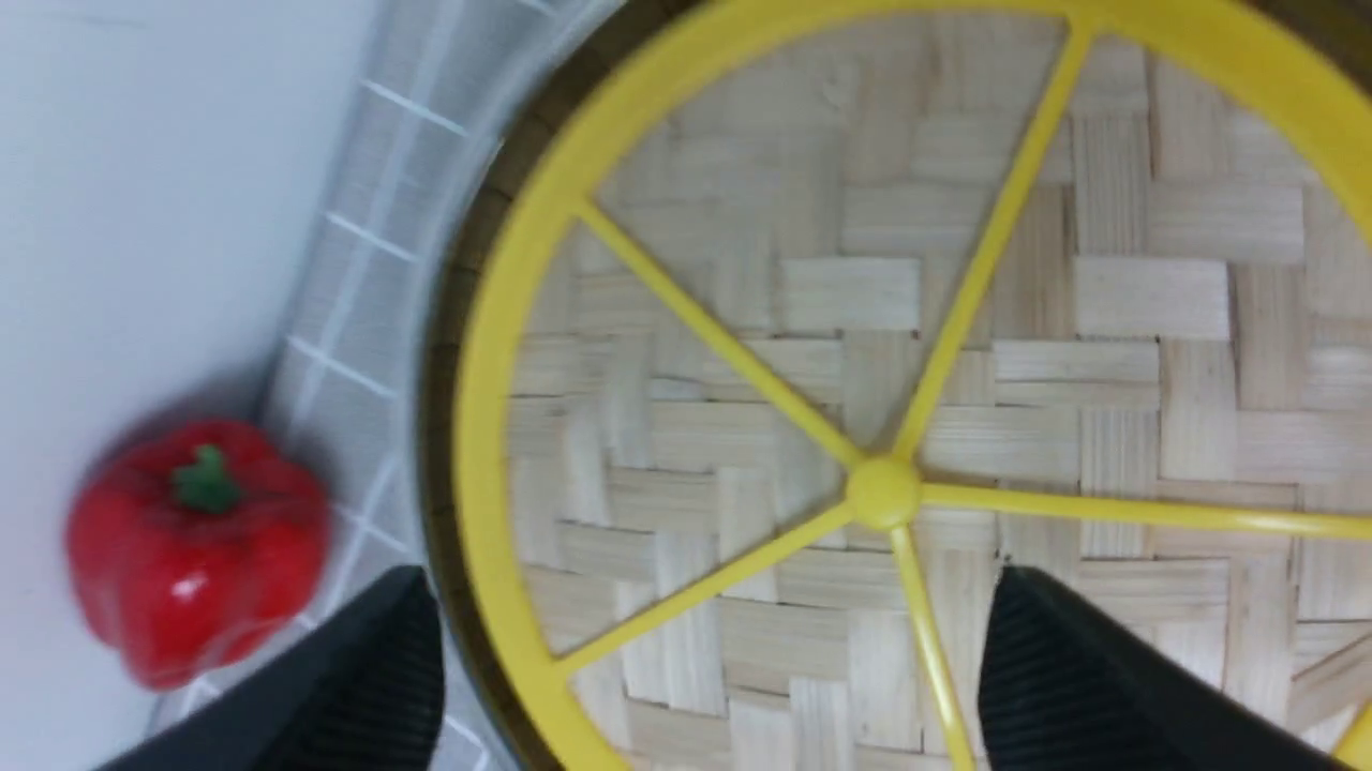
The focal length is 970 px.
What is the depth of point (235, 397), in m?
0.34
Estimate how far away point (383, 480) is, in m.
0.34
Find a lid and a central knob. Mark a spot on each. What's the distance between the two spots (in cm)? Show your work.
Lid: at (1126, 300), depth ≈ 18.7 cm
Central knob: at (882, 490), depth ≈ 19.6 cm
Difference in the image plane ≈ 5.9 cm
Depth difference = 19.6 - 18.7 = 0.9 cm
Distance = √(difference in the image plane² + depth difference²) = √(5.9² + 0.9²) = 6.0 cm
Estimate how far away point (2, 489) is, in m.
0.26
